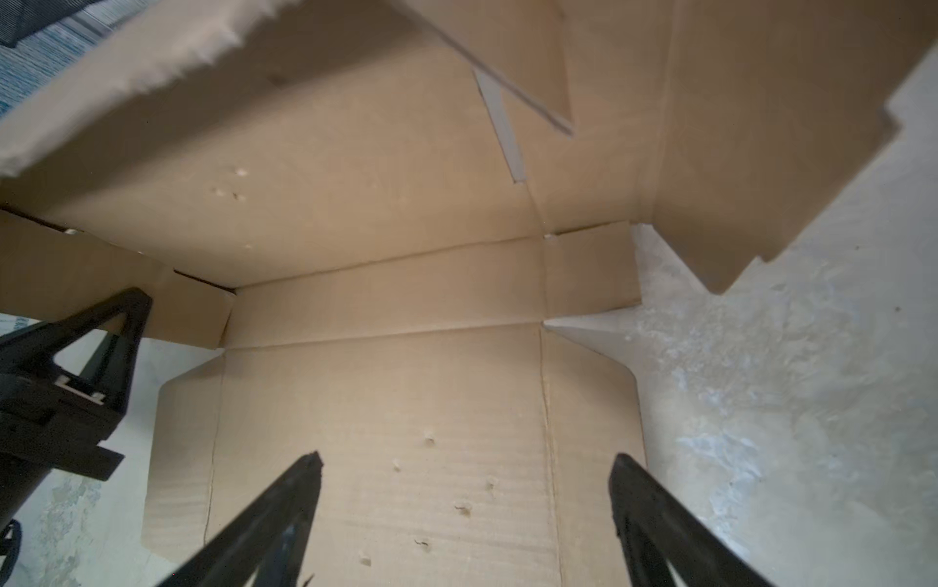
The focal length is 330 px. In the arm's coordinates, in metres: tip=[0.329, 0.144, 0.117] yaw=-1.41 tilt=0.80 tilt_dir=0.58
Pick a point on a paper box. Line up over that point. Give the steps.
Paper box: at (380, 396)
Where the gripper would land: (530, 428)
Offset right in the picture ~ -0.100 m
Offset up in the picture ~ 0.014 m
Picture right, in the arm's axes = (cos(yaw), sin(yaw)) = (cos(-1.41), sin(-1.41)) = (0.160, -0.987)
Picture up, in the arm's axes = (-sin(yaw), cos(yaw)) = (0.987, 0.160)
Move = offset right * picture right + offset up * picture up = -0.100 * (0.160, -0.987) + 0.014 * (0.987, 0.160) = (-0.002, 0.101) m
New position = tip + move = (0.329, 0.144) + (-0.002, 0.101) = (0.327, 0.245) m
Length of the move = sqrt((-0.002)**2 + 0.101**2) = 0.101 m
Lined up before moving (within 0.02 m)? 0.101 >= 0.02, so no
